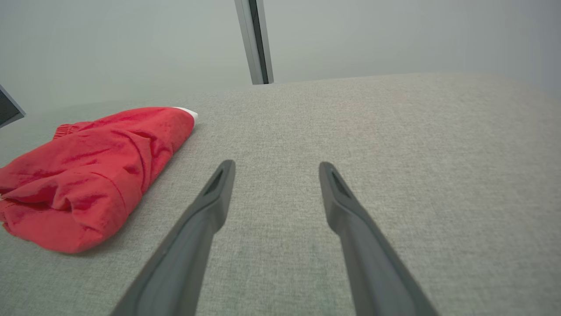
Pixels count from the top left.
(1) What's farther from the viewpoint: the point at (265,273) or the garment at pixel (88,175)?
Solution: garment at pixel (88,175)
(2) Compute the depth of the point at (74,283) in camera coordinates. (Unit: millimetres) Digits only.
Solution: 144
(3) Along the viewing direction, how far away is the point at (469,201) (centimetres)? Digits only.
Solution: 15.4
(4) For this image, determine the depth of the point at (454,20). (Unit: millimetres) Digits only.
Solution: 524
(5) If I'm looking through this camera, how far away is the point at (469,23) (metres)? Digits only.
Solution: 0.523
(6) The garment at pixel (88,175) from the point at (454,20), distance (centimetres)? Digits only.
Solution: 77.8
